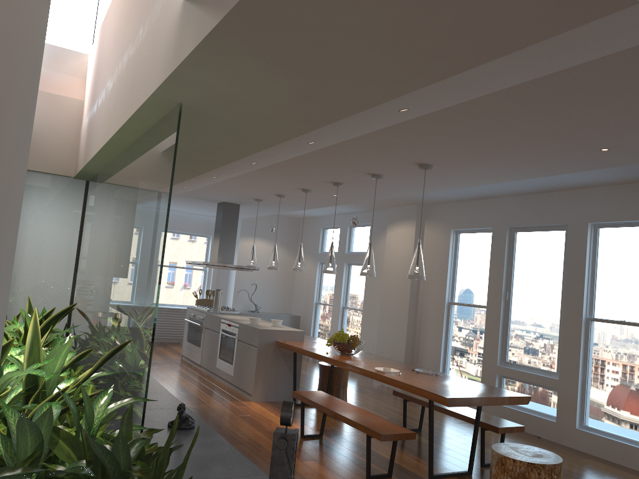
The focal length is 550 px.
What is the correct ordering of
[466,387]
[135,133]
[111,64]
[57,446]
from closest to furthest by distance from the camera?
1. [57,446]
2. [135,133]
3. [111,64]
4. [466,387]

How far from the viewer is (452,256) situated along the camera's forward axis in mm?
7613

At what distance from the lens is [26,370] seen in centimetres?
266

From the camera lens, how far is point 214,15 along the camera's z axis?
1.92m

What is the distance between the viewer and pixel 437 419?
251 inches

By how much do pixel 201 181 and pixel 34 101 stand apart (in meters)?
4.08

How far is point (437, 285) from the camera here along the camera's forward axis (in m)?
7.71

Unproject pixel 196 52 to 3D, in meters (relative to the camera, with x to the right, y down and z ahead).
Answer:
(-0.48, -0.72, 2.14)

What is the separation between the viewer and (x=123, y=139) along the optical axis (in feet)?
12.4

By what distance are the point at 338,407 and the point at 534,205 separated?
11.3 ft

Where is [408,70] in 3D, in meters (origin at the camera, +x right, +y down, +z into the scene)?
(0.34, -0.65, 2.11)

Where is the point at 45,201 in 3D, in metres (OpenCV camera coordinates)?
(-2.83, -0.40, 5.71)

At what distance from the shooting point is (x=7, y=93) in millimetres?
1763

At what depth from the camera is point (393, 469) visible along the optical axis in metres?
4.43

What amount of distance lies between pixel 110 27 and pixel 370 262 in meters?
3.06

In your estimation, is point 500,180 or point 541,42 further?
point 500,180

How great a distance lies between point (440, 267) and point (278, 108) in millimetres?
5410

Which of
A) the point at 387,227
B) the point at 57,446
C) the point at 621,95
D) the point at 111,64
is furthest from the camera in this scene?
the point at 387,227

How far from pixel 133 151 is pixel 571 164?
10.7 ft

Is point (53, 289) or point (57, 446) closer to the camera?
point (57, 446)

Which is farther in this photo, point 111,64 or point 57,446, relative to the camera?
point 111,64

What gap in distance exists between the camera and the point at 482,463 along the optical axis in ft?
15.5

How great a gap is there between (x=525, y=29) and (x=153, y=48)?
1.88 meters
